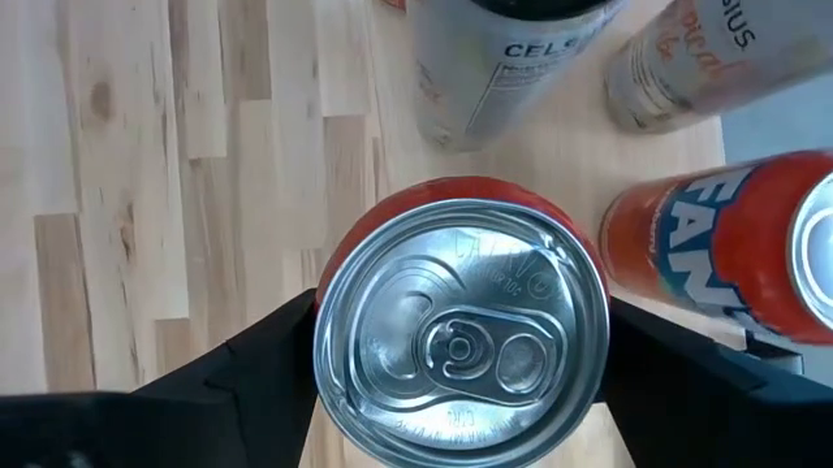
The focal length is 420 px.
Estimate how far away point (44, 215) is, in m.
0.378
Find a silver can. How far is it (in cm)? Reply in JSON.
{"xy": [522, 59], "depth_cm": 10.2}
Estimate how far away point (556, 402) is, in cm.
8.3
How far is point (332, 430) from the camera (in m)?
0.390
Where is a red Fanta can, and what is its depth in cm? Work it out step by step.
Location: (464, 319)
Edges: (315, 322), (608, 322)
Size in pixels = 608 - 315 = 293 px
Real size ≈ 5.8 cm
Depth = focal length · real size / size in pixels = 420 · 5.8 / 293 = 8.3 cm
